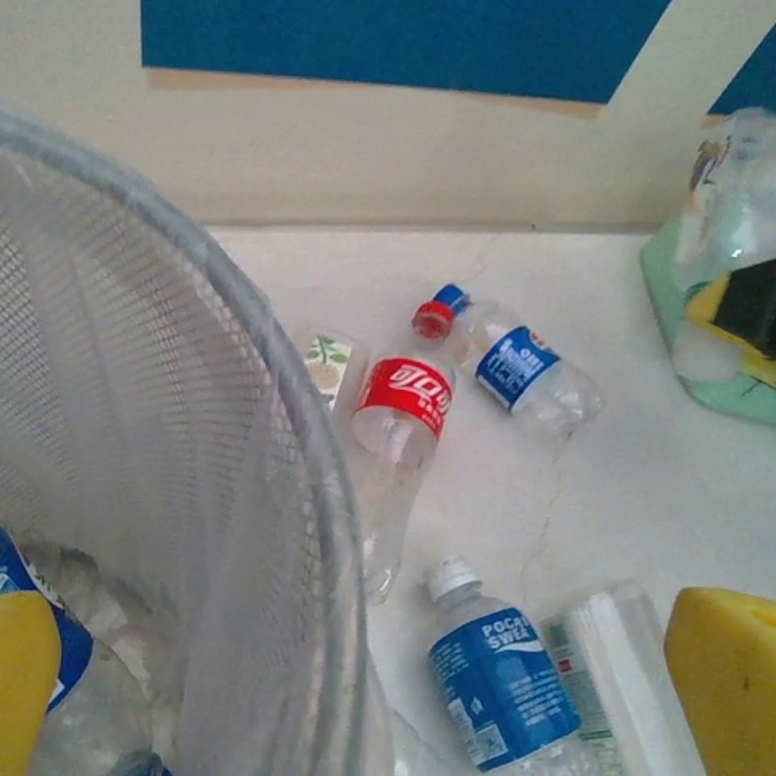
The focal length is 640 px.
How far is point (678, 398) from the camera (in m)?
0.575
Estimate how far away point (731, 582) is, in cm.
47.7
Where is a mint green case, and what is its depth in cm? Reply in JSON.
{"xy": [742, 396], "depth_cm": 55.4}
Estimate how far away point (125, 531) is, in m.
0.298
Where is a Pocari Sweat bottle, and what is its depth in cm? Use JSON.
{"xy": [508, 704], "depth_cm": 32.9}
